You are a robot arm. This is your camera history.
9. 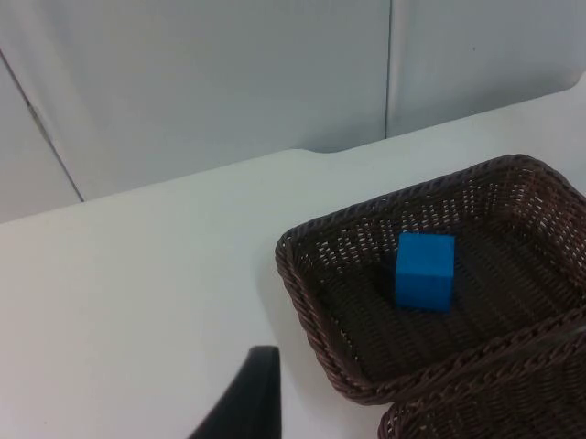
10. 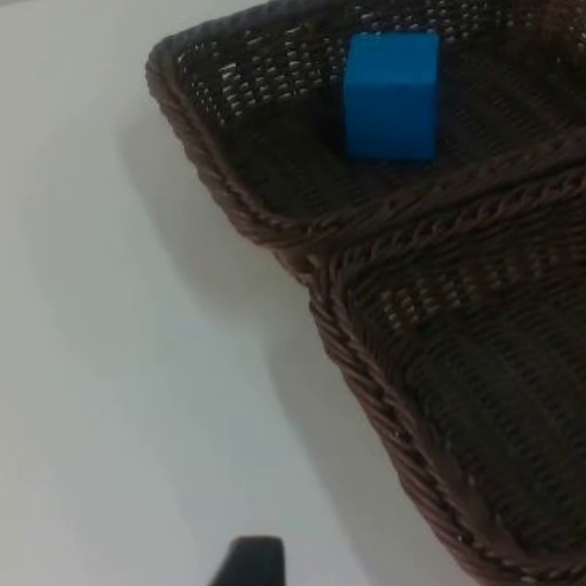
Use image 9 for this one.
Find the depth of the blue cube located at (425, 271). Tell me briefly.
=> Maybe 0.490m.
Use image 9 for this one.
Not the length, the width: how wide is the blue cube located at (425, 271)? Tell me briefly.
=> About 0.049m, judging by the image.
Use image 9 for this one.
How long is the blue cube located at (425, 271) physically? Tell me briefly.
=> Roughly 0.070m.
